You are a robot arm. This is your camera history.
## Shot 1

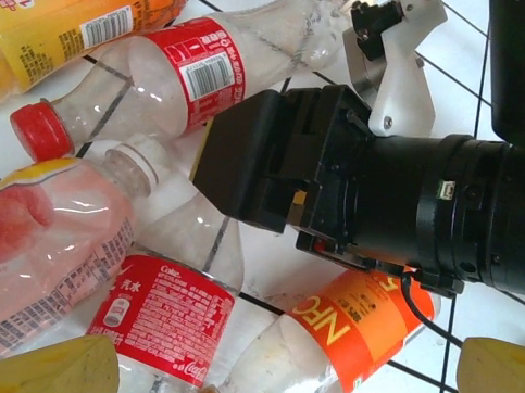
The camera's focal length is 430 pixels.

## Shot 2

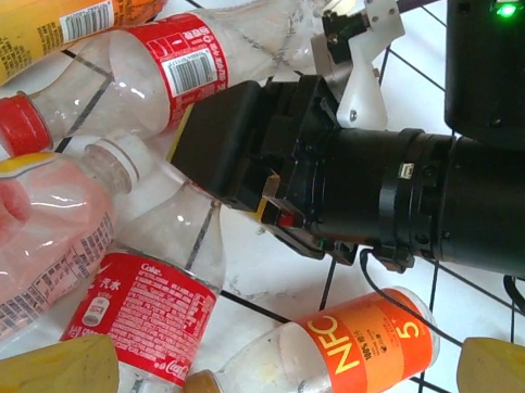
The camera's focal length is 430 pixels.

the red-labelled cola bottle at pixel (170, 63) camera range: 24.2 centimetres
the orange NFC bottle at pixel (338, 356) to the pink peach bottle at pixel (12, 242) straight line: 16.5 centimetres
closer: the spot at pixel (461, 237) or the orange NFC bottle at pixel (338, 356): The spot at pixel (461, 237)
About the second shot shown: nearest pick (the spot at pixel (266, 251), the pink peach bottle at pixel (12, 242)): The pink peach bottle at pixel (12, 242)
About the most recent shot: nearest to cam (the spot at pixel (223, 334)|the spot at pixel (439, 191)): The spot at pixel (439, 191)
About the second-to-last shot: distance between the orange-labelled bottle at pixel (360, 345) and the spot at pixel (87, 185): 16.1 centimetres
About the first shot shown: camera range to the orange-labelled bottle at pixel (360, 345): 22.9 centimetres
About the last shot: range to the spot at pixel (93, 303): 19.6 centimetres
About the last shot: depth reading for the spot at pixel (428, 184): 17.1 centimetres
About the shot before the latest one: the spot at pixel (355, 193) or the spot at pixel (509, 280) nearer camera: The spot at pixel (509, 280)
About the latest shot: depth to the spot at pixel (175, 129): 29.3 centimetres
